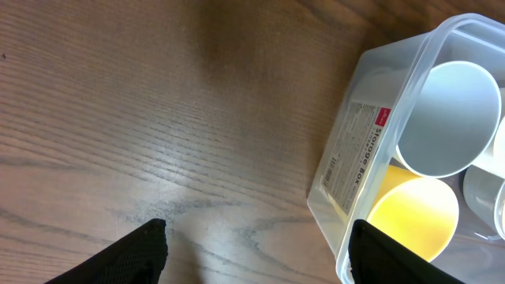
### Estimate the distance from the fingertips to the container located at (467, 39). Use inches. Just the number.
6.9

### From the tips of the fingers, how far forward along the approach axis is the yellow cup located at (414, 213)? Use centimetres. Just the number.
8.8

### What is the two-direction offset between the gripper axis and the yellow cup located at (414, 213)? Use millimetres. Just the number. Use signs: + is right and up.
[129, -69]

